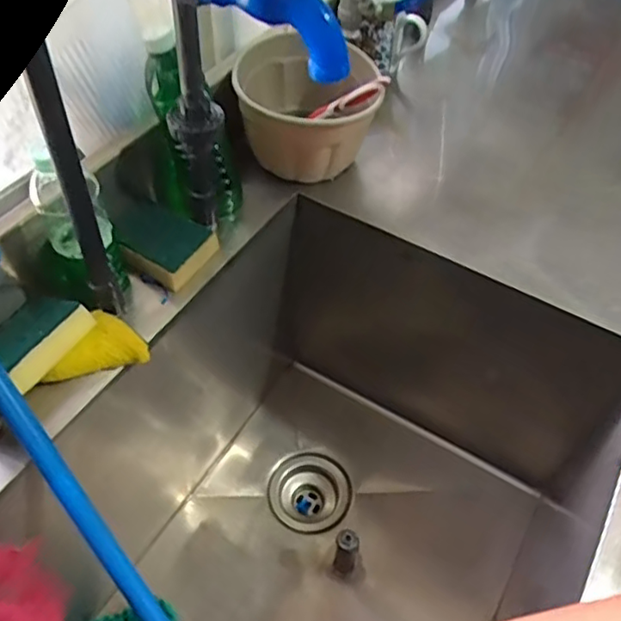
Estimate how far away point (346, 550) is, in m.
0.76
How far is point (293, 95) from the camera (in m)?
0.69
